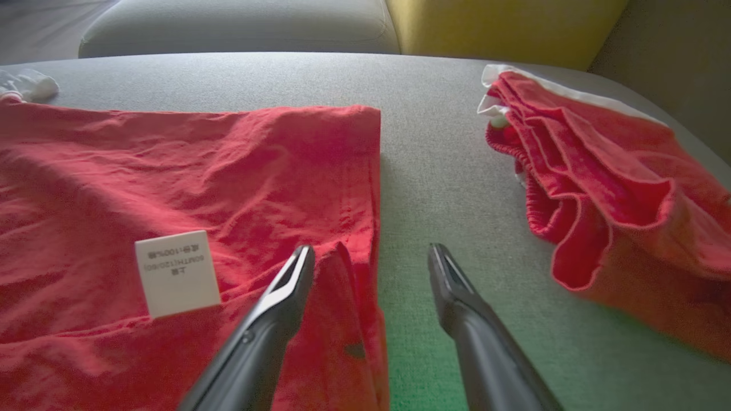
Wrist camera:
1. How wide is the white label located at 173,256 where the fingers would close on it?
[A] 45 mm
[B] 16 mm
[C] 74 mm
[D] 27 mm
D
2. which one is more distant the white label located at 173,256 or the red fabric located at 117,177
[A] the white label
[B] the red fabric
B
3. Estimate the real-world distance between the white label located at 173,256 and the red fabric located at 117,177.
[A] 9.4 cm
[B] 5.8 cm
A
